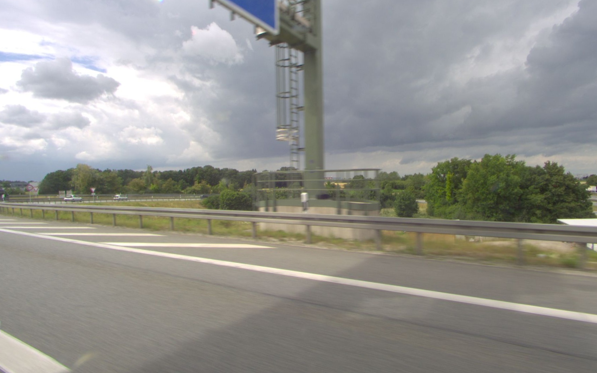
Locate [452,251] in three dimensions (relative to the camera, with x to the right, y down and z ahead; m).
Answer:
(4.17, 1.69, 9.28)

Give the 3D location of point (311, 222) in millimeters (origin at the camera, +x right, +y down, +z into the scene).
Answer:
(359, 944, 9362)

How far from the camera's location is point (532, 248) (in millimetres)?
9264

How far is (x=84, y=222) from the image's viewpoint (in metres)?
16.1

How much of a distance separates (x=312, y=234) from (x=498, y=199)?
253 feet

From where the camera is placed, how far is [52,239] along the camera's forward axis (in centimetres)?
1044

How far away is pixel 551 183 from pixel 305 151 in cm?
8266

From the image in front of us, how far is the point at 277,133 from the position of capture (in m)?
12.6

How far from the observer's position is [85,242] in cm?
970

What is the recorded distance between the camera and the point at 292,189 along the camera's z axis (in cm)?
1342

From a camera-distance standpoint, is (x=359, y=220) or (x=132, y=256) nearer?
(x=132, y=256)

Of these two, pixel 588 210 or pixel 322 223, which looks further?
pixel 588 210

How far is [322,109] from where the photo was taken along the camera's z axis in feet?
39.6

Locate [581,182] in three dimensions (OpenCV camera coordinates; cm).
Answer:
(6240, -97, 7482)

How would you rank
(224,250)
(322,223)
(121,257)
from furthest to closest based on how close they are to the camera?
(322,223) → (224,250) → (121,257)

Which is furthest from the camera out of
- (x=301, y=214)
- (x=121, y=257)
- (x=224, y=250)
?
(x=301, y=214)

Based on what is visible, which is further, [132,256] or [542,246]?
[542,246]

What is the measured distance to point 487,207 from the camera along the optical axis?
75754 millimetres

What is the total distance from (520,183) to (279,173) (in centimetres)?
8192

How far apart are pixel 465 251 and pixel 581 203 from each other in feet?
282

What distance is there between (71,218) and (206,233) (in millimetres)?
10548

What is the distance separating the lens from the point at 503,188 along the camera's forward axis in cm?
7320

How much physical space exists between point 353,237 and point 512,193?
7661cm
